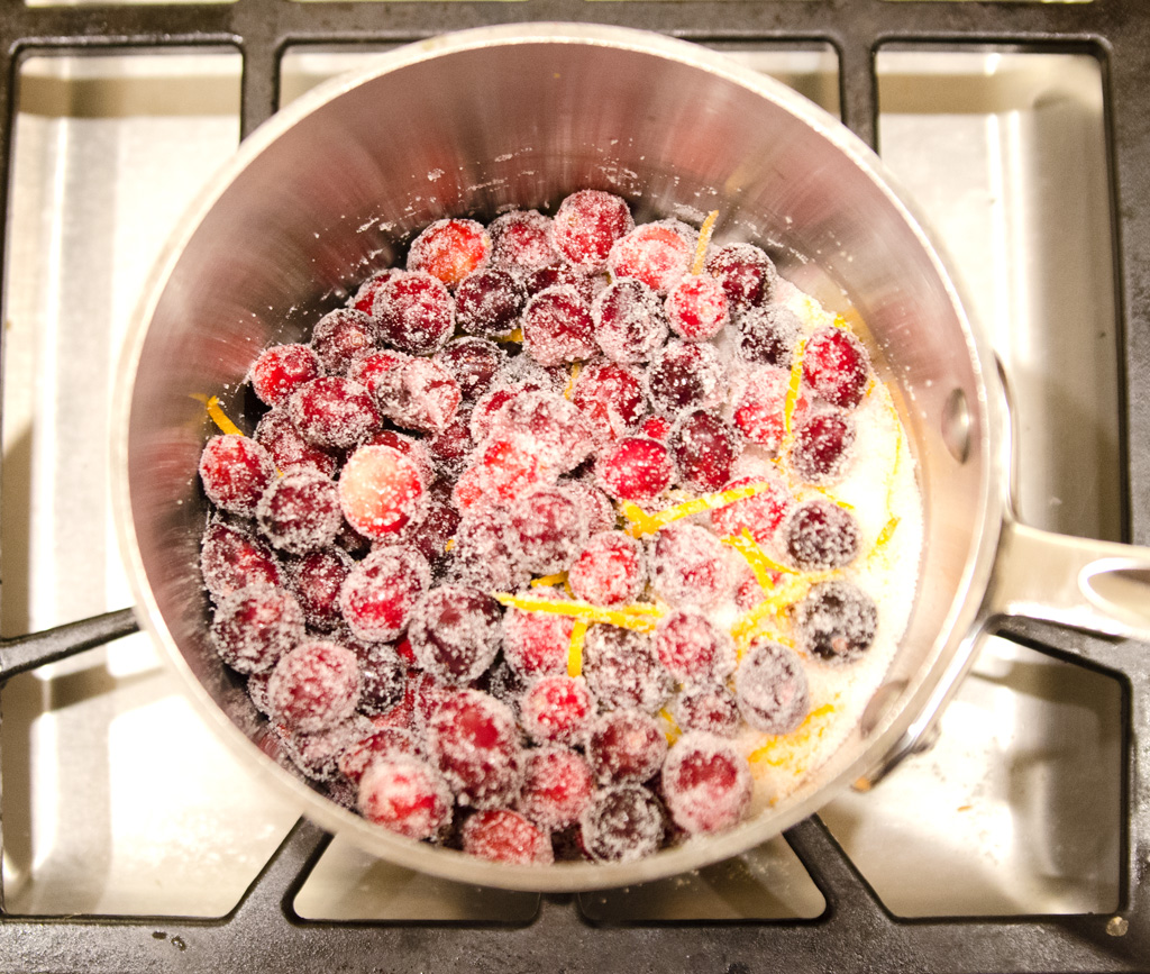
Input: distance from camera to the dark red cranberry near (706, 783)? Use inches.
Output: 7.5 inches.
Input: Quick one: depth of the cranberry near (476, 747)? Use inches.
Output: Its depth is about 7.5 inches.
Input: Which is nearest the camera out of the spot at pixel (563, 75) and the spot at pixel (1097, 744)?
Output: That's the spot at pixel (563, 75).
Input: Report the depth difference of the spot at pixel (65, 451) with respect to the orange zest strip near (684, 508). Use inches.
Output: Just about 1.5 inches.
Input: Where along the depth axis is the spot at pixel (665, 282), counting from the camera? Use inches.
Output: Approximately 8.7 inches.
Input: Taking depth into account, what's the distance between the orange zest strip near (684, 508) and the dark red cranberry near (706, 783)? Use inches.
Output: About 2.0 inches apart.
